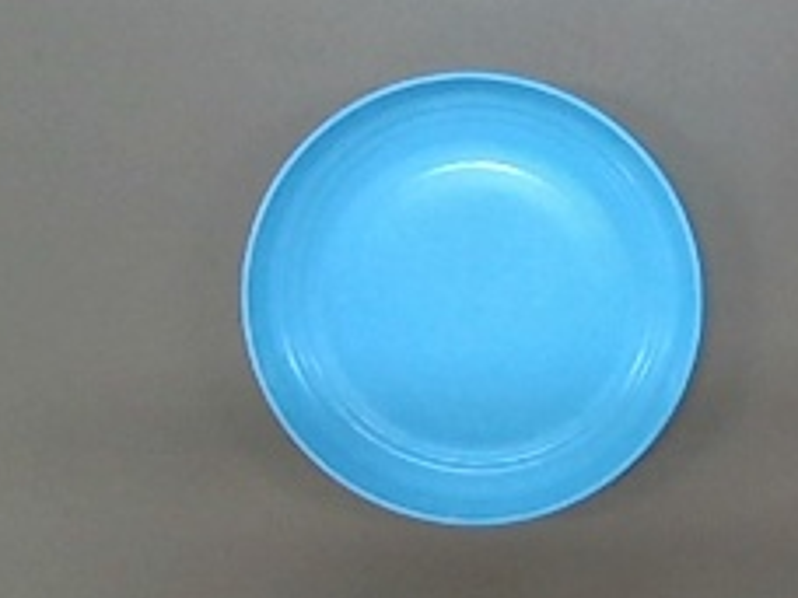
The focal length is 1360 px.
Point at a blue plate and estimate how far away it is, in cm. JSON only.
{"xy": [470, 295], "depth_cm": 60.4}
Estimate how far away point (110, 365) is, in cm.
61.3
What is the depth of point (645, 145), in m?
0.600
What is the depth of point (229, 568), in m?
0.627
